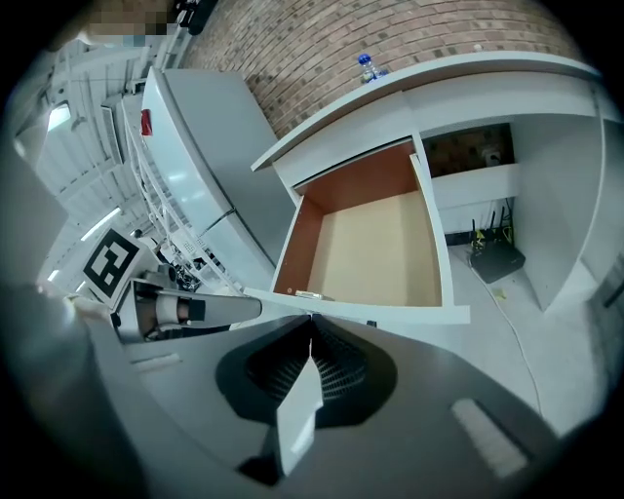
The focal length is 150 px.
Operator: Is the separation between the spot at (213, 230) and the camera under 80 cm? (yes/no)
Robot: yes
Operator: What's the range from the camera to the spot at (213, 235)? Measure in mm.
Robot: 668 mm
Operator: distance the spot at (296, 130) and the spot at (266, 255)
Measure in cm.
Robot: 51.7 cm
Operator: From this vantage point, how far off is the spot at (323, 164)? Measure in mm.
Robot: 292 mm
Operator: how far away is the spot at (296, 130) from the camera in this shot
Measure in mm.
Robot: 216 mm
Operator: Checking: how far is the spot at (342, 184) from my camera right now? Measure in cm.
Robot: 33.0 cm
